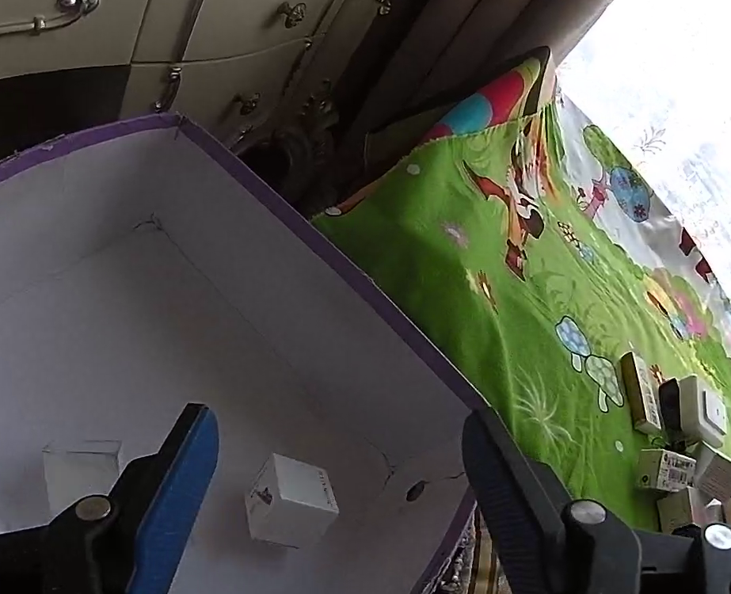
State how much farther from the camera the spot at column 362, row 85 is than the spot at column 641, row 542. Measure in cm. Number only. 56.3
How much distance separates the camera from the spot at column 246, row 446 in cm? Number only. 31.8
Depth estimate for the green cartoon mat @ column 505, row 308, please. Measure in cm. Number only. 36.9
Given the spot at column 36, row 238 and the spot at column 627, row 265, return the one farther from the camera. spot at column 627, row 265
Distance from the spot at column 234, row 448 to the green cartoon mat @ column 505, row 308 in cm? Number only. 22.5
